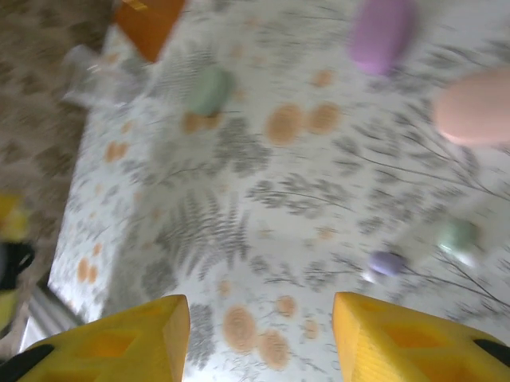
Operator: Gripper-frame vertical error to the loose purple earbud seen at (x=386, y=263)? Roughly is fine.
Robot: 6 cm down
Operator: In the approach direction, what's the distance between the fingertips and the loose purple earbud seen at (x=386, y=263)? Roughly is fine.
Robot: 9 cm
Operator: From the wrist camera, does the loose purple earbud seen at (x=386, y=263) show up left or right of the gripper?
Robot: right
